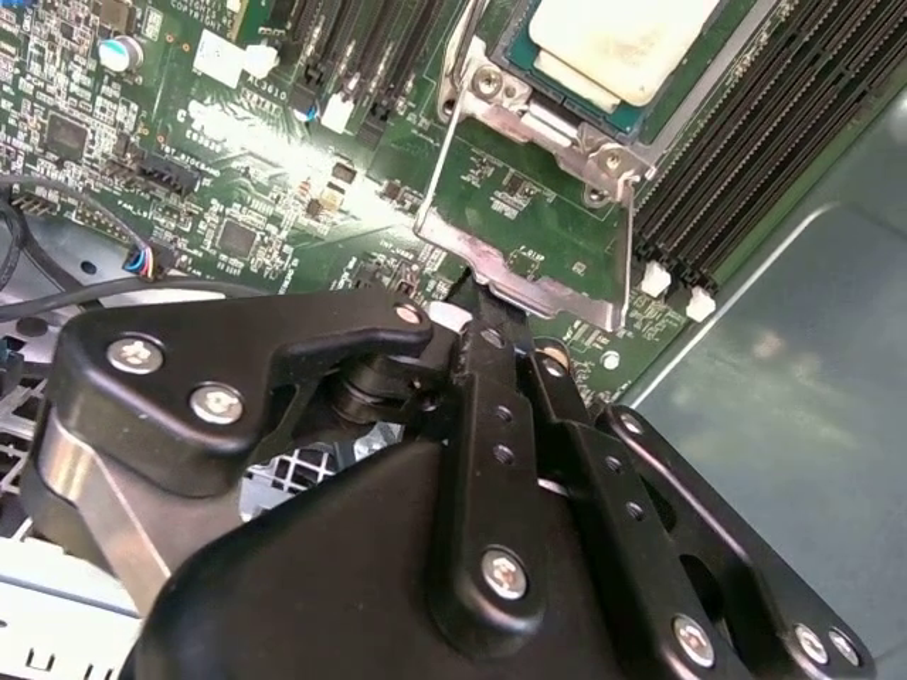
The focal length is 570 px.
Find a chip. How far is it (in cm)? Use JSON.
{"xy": [67, 138], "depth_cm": 17.5}
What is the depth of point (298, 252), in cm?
19.8
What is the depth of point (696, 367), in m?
0.207
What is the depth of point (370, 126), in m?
0.159
